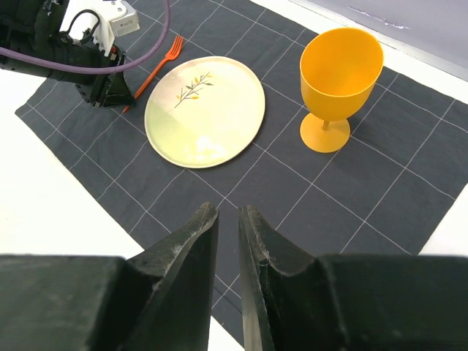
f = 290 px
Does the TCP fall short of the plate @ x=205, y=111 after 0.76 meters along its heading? no
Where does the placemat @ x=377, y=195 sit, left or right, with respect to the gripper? right
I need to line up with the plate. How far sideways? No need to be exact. left by 0.04 meters
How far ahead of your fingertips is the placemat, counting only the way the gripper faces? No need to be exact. about 0.15 meters
